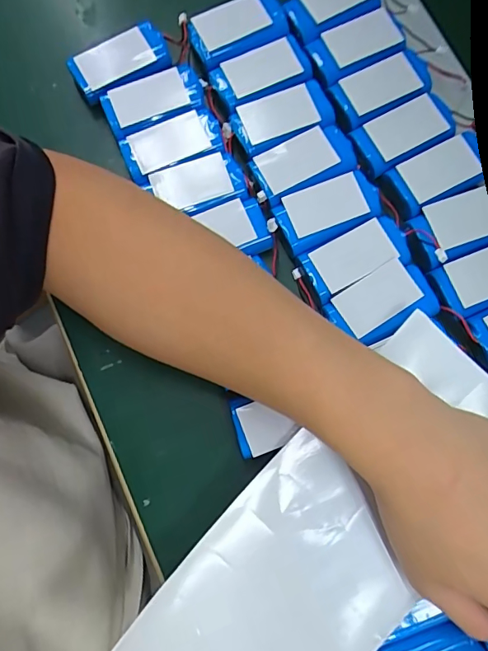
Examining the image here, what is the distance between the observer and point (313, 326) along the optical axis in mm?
237

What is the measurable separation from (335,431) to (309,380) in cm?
2.9

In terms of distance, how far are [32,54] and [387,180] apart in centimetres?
65.1

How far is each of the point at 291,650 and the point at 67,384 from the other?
269mm

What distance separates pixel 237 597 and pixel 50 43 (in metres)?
0.75

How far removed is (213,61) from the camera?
1.064ft

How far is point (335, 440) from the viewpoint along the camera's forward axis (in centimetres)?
22.9

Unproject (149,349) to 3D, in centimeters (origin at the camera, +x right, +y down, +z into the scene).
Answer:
(-5.3, 1.4, 26.2)

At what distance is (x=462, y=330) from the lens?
290 mm

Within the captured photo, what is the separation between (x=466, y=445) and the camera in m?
0.22

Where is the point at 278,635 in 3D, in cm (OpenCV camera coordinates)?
(1.9, 17.3, 26.0)

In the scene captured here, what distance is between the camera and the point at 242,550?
26.4 cm

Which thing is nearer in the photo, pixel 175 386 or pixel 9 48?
pixel 175 386

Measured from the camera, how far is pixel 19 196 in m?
0.23

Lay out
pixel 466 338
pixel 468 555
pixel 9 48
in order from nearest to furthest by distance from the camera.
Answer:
pixel 468 555 < pixel 466 338 < pixel 9 48

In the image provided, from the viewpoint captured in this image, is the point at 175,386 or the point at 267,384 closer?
the point at 267,384

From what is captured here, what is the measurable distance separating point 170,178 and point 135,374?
0.14 m

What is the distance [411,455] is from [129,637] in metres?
0.18

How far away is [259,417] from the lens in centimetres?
27.9

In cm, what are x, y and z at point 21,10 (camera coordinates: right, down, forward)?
(-28.7, -40.8, 60.3)

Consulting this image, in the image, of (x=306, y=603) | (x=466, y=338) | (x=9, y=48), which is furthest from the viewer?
(x=9, y=48)

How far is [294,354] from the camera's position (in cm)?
22.6

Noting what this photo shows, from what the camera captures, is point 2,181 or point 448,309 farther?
point 448,309
